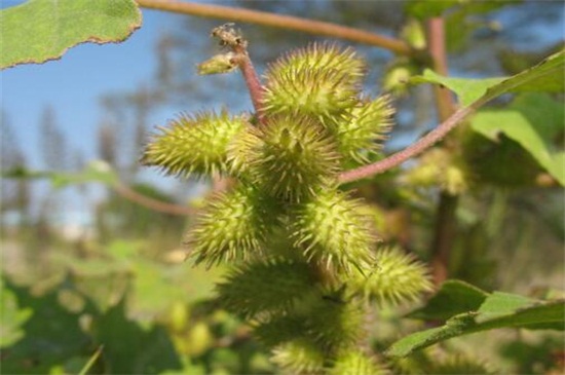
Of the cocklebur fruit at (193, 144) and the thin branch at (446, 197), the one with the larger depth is the thin branch.
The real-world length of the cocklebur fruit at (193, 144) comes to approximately 2 cm.
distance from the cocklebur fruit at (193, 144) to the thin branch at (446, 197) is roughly 13 cm
